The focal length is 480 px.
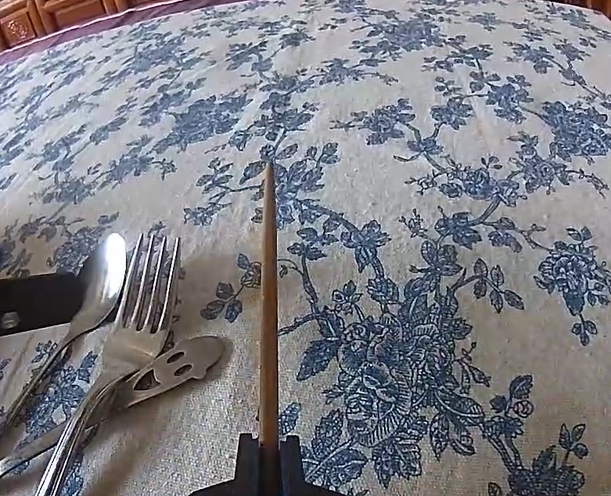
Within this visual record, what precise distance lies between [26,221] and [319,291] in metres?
0.190

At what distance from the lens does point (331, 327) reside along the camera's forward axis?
171 millimetres

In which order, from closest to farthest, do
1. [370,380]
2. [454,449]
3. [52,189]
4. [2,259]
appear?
[454,449]
[370,380]
[2,259]
[52,189]

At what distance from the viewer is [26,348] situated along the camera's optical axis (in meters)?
0.184

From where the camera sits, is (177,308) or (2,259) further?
(2,259)

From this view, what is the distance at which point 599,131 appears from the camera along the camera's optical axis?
246mm

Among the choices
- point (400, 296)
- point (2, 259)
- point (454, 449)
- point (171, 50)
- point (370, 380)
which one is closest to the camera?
point (454, 449)

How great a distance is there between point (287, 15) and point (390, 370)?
15.66 inches

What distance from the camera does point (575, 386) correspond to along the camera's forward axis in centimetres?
14.0

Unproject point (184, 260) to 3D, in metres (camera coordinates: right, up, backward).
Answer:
(-0.053, -0.005, -0.207)

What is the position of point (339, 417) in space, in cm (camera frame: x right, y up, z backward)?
(1.1, -5.3, -14.6)

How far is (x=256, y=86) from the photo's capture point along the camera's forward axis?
1.056 feet

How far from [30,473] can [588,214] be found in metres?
0.259

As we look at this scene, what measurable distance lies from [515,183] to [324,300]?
0.114 metres

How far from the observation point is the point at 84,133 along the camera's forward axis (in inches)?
12.78

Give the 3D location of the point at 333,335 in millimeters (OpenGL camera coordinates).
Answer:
(10, -31, -169)

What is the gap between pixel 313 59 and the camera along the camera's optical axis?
345 millimetres

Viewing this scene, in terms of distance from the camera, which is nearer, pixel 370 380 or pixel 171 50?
pixel 370 380

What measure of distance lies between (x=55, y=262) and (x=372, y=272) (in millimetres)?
157

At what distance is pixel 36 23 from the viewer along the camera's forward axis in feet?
3.858

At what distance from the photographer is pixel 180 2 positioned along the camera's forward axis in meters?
1.011

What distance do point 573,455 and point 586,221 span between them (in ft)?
0.372

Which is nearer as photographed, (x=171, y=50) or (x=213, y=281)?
(x=213, y=281)
